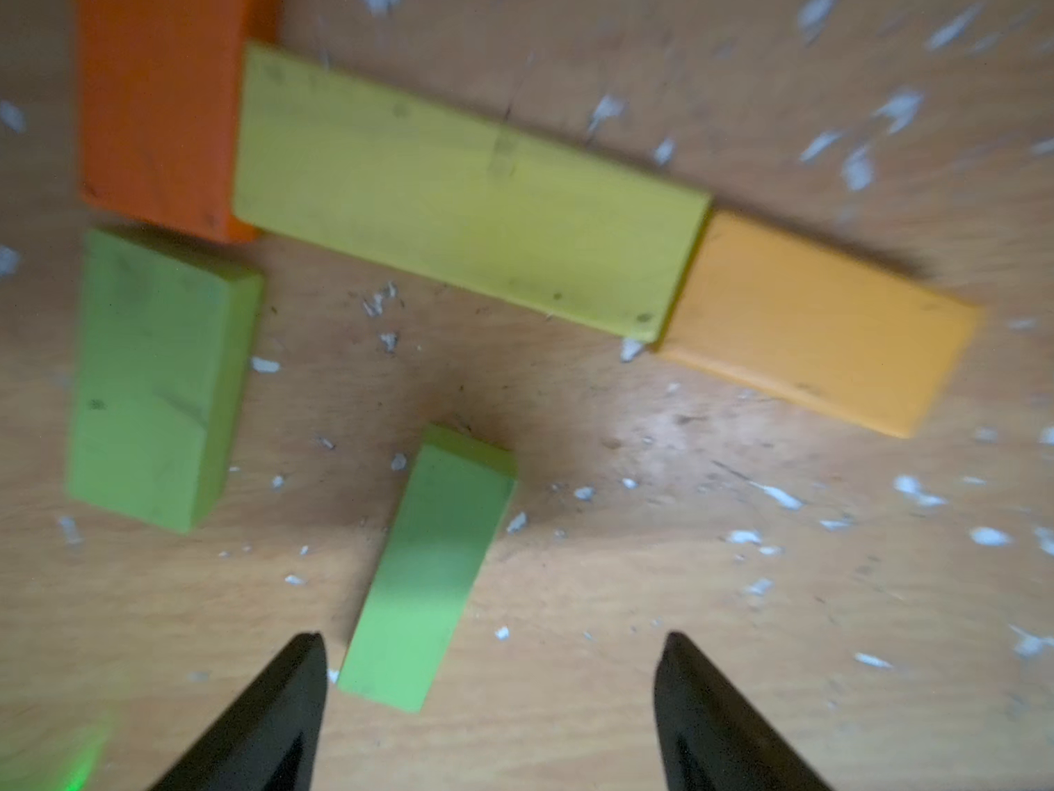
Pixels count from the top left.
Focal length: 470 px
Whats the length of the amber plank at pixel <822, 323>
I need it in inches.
I'd put the amber plank at pixel <822, 323> at 2.3 in.

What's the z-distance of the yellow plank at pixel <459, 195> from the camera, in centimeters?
8.9 cm.

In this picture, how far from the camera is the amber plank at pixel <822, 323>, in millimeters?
Around 95 mm.

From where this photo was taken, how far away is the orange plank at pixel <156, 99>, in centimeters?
It's roughly 8.4 cm from the lens.

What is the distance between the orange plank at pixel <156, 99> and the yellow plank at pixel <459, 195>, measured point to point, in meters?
About 0.057 m.

